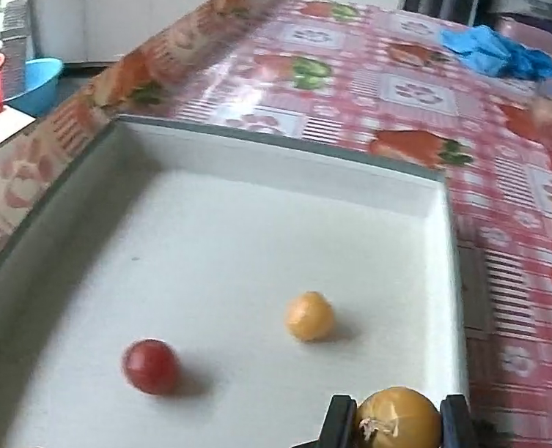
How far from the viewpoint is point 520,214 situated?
0.28m

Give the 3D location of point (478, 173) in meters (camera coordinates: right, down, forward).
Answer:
(0.150, -0.042, 0.316)

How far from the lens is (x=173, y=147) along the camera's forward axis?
0.28 meters

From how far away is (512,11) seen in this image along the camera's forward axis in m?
1.18

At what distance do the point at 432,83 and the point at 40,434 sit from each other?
17.57 inches

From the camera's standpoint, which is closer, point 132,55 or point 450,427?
point 450,427

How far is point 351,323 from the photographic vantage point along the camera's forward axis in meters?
0.20

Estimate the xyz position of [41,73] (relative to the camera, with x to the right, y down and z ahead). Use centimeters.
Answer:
(-93.5, -59.4, 151.9)

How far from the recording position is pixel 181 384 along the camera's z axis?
0.583 ft

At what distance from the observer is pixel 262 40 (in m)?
0.49

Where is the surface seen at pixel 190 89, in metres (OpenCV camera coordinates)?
(-0.079, -0.118, 0.386)

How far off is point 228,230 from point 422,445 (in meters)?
0.17

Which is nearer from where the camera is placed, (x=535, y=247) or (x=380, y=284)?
(x=380, y=284)

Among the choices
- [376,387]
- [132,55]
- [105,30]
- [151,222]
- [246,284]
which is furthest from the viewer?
[105,30]

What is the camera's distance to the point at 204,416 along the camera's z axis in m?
0.17

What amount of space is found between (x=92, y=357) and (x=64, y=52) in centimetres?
181.0

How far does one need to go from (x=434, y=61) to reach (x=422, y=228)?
33.1 cm

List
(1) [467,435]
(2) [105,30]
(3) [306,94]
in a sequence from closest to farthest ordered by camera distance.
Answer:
(1) [467,435], (3) [306,94], (2) [105,30]

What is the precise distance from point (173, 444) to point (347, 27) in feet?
1.79

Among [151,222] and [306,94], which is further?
[306,94]

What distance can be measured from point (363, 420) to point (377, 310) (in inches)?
4.39

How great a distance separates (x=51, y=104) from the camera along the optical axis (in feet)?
4.96

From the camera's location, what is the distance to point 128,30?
1.54 m
